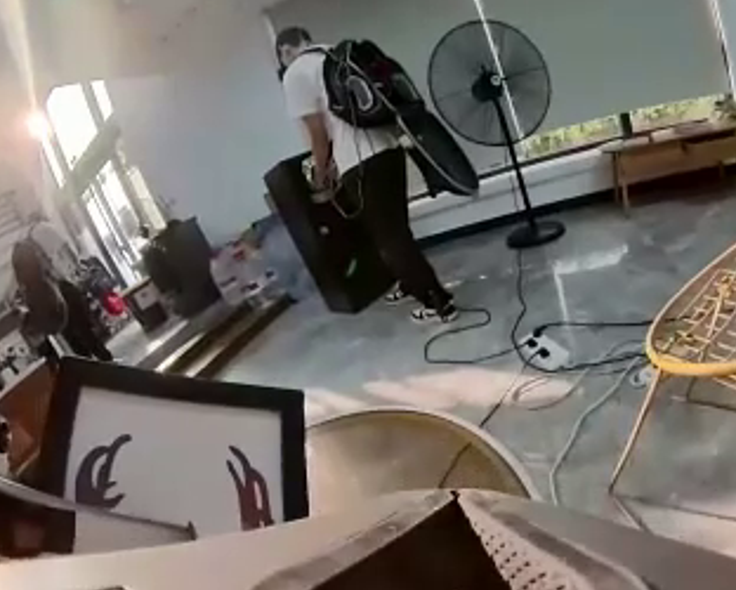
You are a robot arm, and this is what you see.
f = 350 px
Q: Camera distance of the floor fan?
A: Roughly 6.3 ft.
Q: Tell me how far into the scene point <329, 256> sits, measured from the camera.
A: Roughly 7.7 ft.
